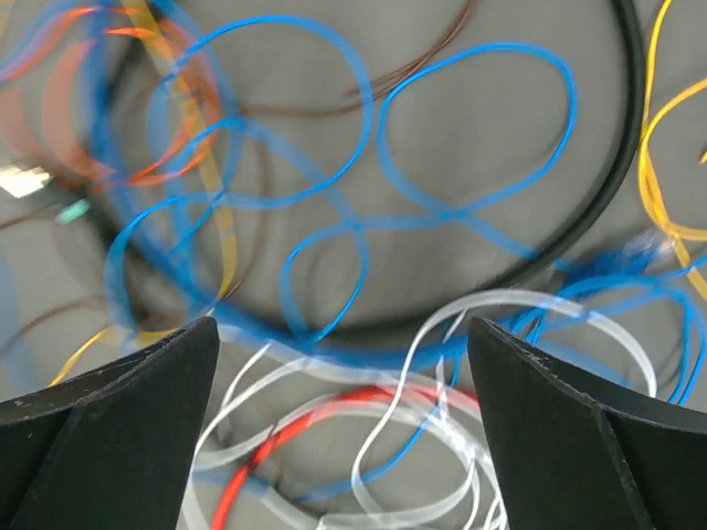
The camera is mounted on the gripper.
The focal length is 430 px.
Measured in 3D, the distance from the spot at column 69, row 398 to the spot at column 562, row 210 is 7.2 inches.
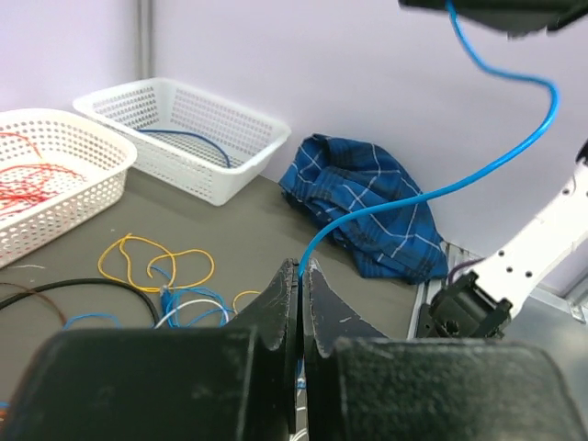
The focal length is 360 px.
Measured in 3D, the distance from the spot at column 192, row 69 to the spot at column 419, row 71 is 19.1 inches.
